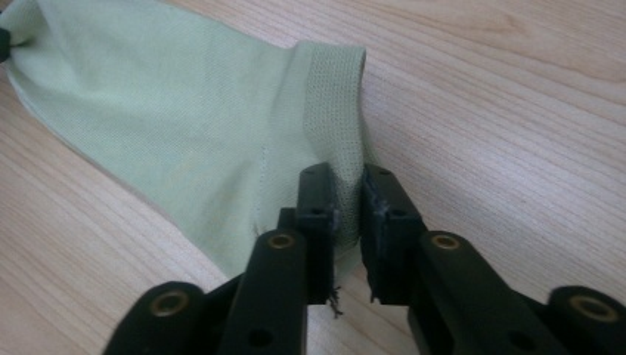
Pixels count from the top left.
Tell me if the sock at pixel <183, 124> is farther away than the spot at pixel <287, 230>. yes
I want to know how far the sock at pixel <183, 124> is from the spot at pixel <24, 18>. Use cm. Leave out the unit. 10.5
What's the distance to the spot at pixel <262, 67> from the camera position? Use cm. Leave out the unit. 13.1
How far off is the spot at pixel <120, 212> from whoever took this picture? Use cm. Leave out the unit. 14.5
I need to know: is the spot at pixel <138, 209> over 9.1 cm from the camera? yes
